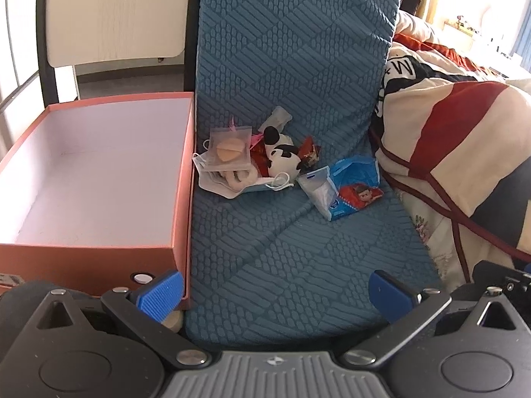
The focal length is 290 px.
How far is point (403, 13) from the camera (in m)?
0.588
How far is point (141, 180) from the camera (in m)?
0.455
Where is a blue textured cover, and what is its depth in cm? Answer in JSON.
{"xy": [299, 39], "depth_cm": 43.5}
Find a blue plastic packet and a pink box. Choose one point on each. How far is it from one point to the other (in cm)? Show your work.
Blue plastic packet: at (342, 189), depth ≈ 48.3 cm
Pink box: at (87, 203), depth ≈ 40.0 cm
Difference across the image ≈ 42.4 cm
Depth difference = 48.3 − 40.0 = 8.3 cm
Straight-line distance = √(difference across the image² + depth difference²) = √(42.4² + 8.3²) = 43.2 cm
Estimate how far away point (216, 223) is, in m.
0.420
